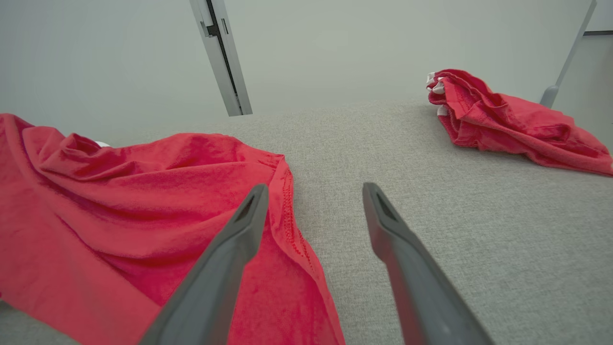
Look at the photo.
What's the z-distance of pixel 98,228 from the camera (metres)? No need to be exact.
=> Approx. 0.18 m
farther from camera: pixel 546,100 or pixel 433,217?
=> Pixel 546,100
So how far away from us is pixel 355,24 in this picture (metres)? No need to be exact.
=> Approx. 0.60 m
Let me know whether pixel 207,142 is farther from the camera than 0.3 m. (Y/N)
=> N
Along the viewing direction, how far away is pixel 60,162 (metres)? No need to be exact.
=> Approx. 0.19 m
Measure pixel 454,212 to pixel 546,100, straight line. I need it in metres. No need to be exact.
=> Approx. 0.89 m
